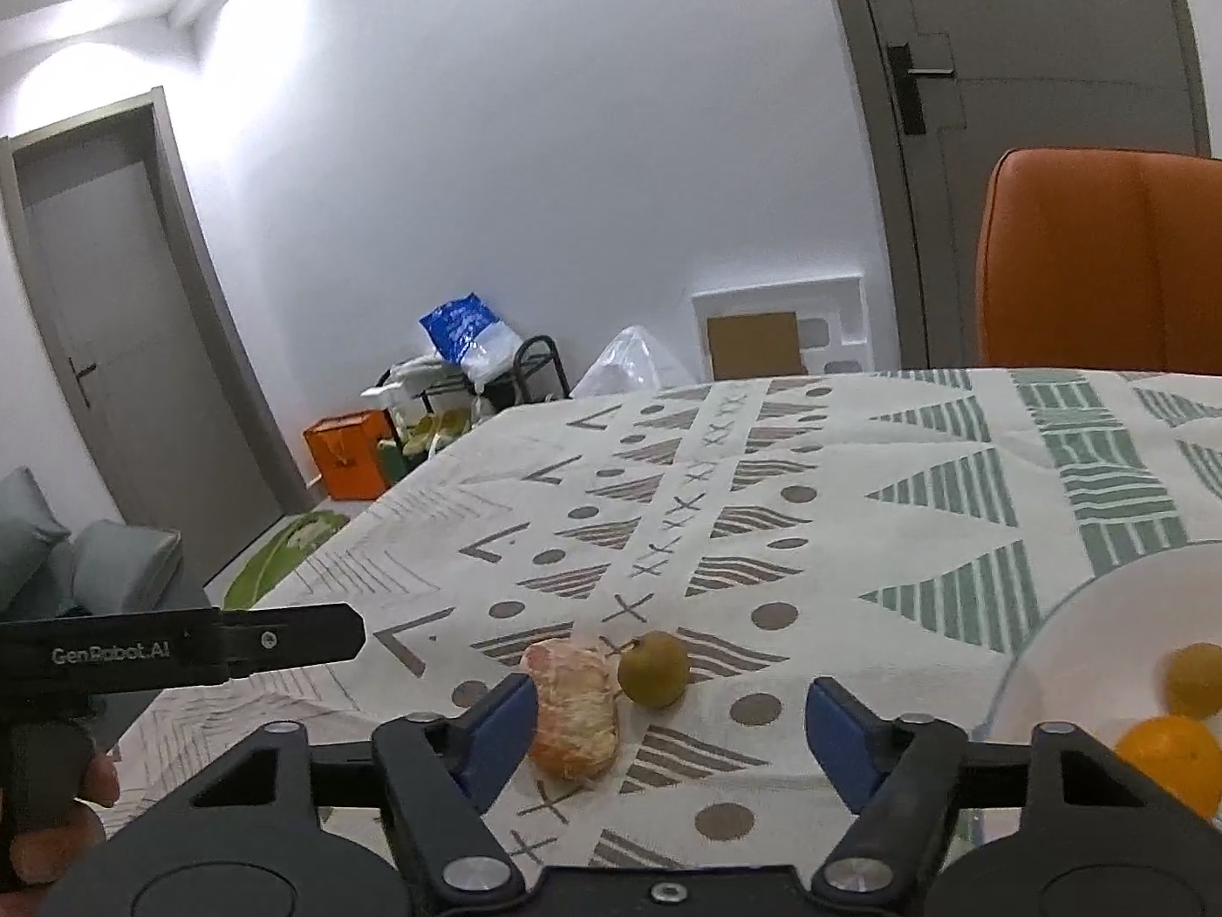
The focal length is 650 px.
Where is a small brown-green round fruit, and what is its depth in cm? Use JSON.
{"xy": [652, 673], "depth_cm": 23.4}
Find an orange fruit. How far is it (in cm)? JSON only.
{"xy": [1176, 752], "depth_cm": 12.5}
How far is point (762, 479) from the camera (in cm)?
35.9
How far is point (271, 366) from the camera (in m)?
2.356
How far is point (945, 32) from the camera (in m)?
1.078
